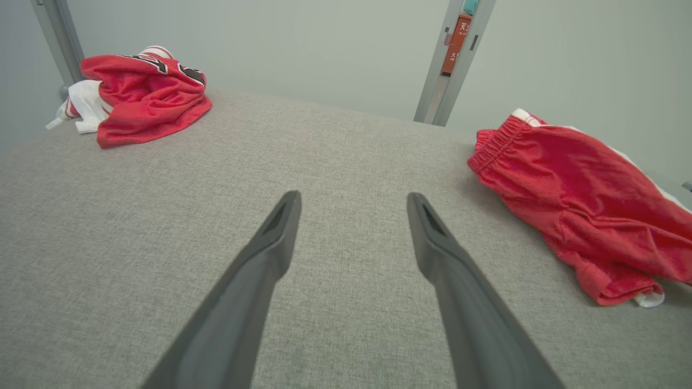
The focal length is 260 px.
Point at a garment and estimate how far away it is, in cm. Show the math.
Position in the image: (613, 225)
Opposite edges: (546, 243), (632, 162)
Size in the image = √((632 − 546)² + (243 − 162)²) = 118 px
Real size ≈ 9.4 cm
Depth = focal length × real size / size in the image = 260 × 9.4 / 118 = 20.7 cm
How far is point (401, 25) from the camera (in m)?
0.631
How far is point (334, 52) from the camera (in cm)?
67.7
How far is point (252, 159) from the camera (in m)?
0.285
